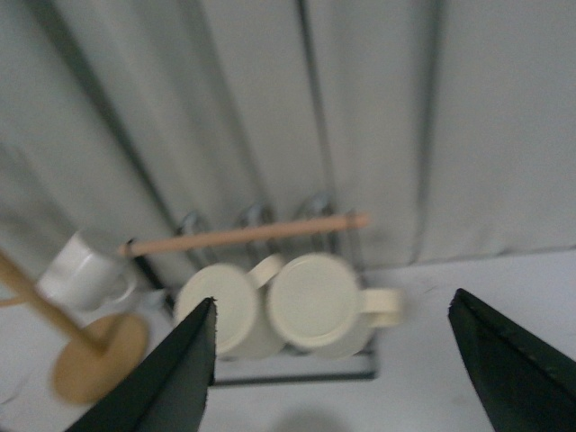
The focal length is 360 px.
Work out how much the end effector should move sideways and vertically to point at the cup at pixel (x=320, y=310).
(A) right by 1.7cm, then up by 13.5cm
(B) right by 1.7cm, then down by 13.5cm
(B) right by 1.7cm, then down by 13.5cm

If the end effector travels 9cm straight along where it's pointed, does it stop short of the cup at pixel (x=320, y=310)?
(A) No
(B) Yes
(B) Yes

